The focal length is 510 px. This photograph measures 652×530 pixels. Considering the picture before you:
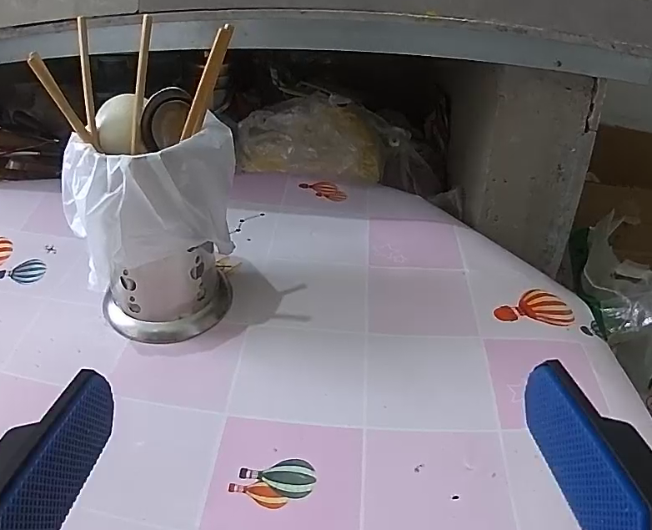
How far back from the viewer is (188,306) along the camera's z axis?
0.42 m

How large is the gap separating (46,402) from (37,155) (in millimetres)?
540

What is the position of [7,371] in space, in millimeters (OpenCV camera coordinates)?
(-265, 93, 365)

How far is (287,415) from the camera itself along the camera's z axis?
36.0 cm

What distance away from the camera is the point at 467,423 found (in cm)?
35.5

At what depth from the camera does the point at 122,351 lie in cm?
39.9

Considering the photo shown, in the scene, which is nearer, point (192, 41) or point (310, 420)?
point (310, 420)

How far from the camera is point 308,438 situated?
343mm

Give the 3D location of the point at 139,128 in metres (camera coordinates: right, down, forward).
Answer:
(-0.143, -0.103, 0.365)

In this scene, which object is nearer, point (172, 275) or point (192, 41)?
point (172, 275)

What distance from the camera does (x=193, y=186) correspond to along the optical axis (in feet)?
1.16

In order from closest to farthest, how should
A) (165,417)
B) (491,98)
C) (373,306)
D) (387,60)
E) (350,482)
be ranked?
1. (350,482)
2. (165,417)
3. (373,306)
4. (491,98)
5. (387,60)

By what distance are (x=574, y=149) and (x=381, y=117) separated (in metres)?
0.32

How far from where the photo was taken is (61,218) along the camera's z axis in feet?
1.80

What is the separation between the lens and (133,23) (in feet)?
1.44

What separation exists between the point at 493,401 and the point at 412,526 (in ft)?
0.41

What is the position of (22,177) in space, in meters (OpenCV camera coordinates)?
(-0.450, -0.123, 0.656)

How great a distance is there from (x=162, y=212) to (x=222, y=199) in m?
0.05

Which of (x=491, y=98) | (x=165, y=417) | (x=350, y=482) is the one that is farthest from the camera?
(x=491, y=98)

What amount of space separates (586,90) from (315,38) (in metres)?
0.31

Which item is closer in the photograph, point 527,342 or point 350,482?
point 350,482

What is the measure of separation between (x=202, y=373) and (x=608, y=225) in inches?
24.24

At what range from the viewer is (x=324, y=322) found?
44.3 centimetres
